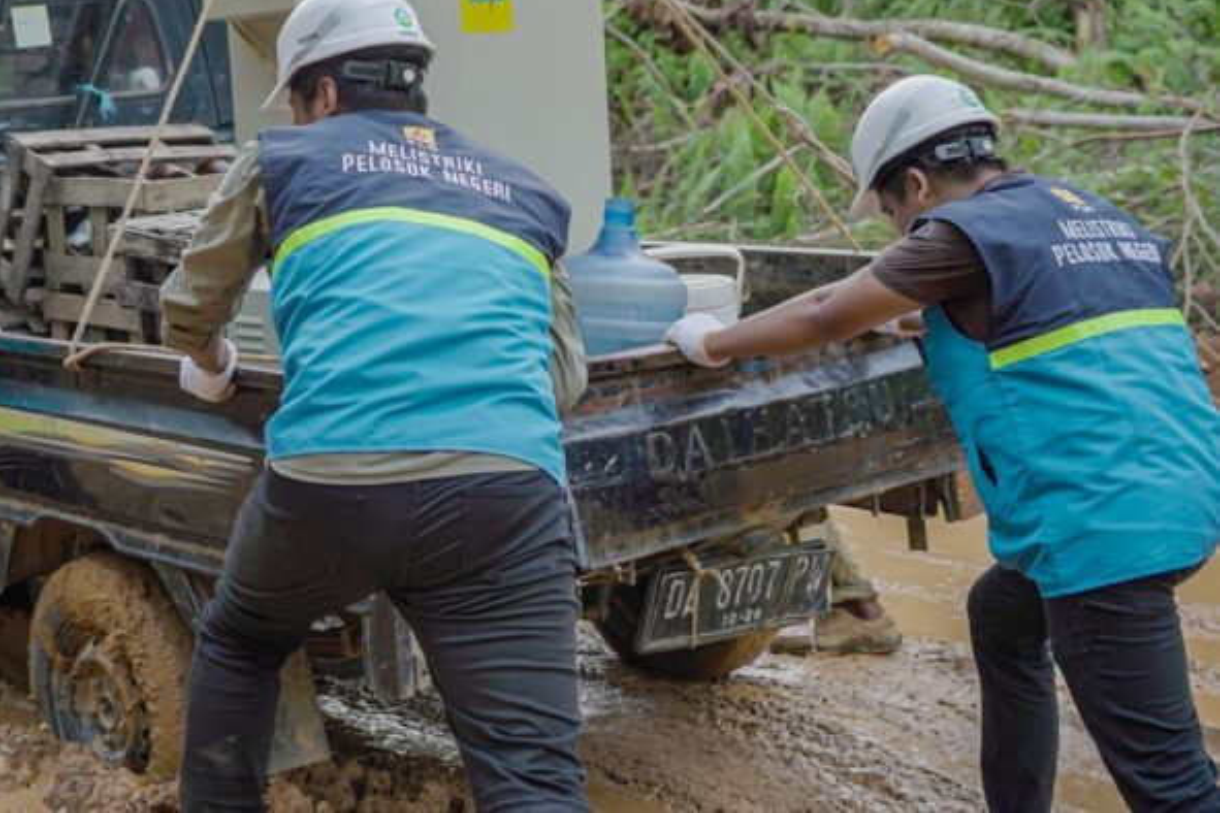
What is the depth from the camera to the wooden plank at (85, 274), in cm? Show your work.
Opposite edges: (43, 270), (121, 273)
Actual span across the view ≈ 20.5 cm
Span in the image = √((121 - 43)² + (273 - 270)²) = 78 px
Focal length ≈ 1790 px
Distance from the camera = focal length · actual span / span in the image = 1790 · 20.5 / 78 = 470.4 cm
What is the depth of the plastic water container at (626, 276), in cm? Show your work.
Opposite edges: (607, 198), (642, 347)
Actual span across the view ≈ 33.7 cm
Span in the image = √((642 - 607)² + (347 - 198)²) = 153 px
Distance from the camera = focal length · actual span / span in the image = 1790 · 33.7 / 153 = 394.3 cm
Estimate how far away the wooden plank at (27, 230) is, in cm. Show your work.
Opposite edges: (39, 176), (12, 300)
Actual span across the view ≈ 34.2 cm
Span in the image = √((39 - 12)² + (300 - 176)²) = 127 px
Distance from the camera = focal length · actual span / span in the image = 1790 · 34.2 / 127 = 482.0 cm
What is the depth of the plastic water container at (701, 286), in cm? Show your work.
Opposite edges: (645, 254), (743, 254)
Actual span across the view ≈ 21.8 cm
Span in the image = 743 - 645 = 98 px
Distance from the camera = focal length · actual span / span in the image = 1790 · 21.8 / 98 = 398.2 cm
